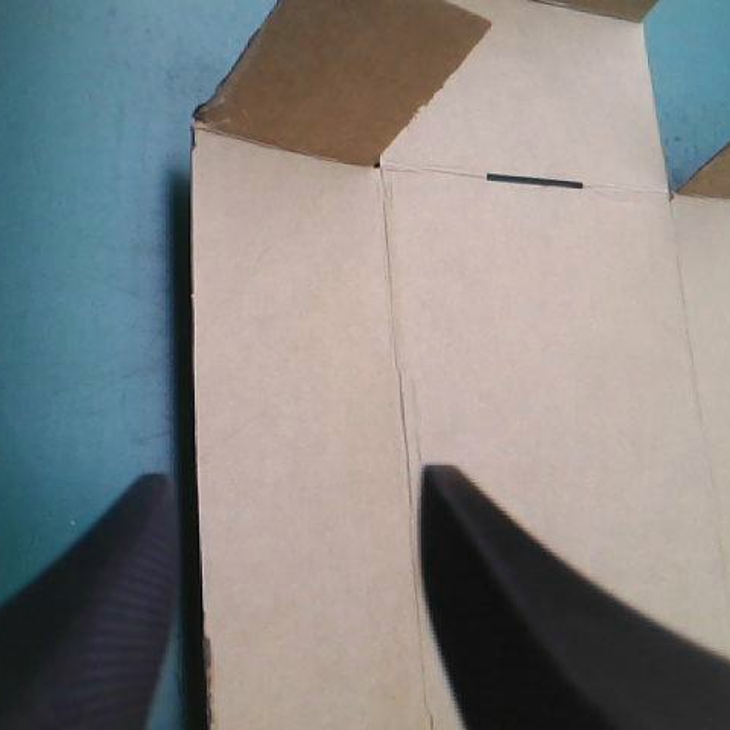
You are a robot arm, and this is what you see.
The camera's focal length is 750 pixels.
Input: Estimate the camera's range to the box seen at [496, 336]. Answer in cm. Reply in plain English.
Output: It's about 37.2 centimetres away.
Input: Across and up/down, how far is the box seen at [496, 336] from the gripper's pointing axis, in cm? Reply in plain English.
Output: Move the gripper 10.2 centimetres right and 6.4 centimetres down.
